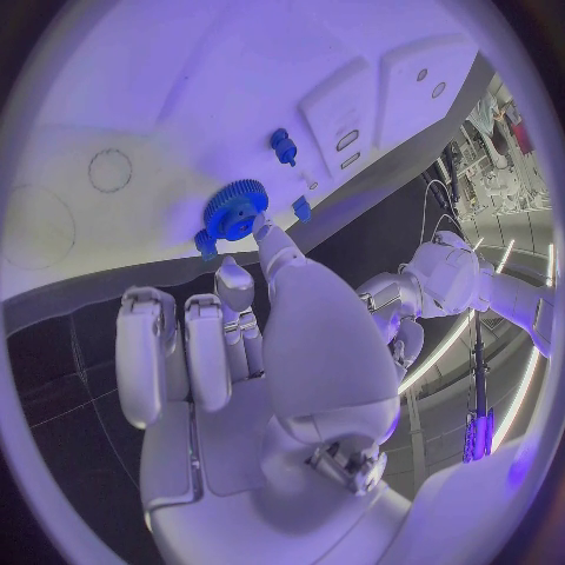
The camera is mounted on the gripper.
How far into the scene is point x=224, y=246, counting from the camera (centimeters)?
19.9 centimeters
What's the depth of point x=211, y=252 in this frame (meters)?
0.142 meters
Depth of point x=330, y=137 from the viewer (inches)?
4.0 inches
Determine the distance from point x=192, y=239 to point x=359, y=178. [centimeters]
25.6 centimeters
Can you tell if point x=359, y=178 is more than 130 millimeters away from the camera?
Yes
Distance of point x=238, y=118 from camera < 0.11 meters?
Yes
